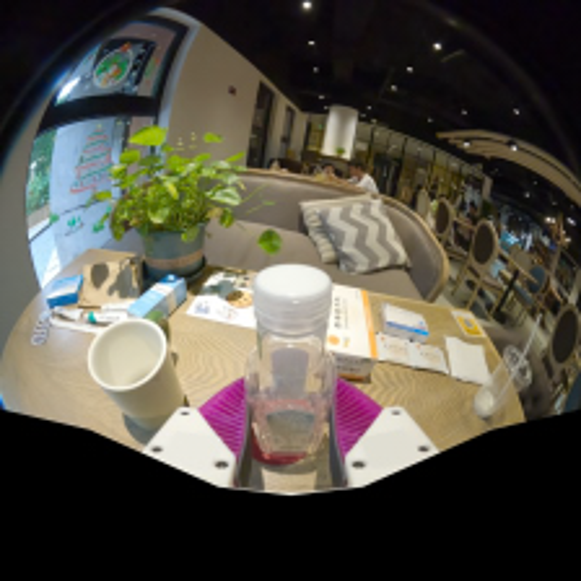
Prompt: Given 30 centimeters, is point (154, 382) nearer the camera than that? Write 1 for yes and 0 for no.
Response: 1

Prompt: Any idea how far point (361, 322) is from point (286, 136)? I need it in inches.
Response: About 227 inches apart.

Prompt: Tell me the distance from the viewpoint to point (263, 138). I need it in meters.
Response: I'd say 3.56 meters.

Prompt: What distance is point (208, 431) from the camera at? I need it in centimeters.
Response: 8 centimeters or so.

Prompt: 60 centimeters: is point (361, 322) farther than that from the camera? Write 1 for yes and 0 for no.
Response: 0

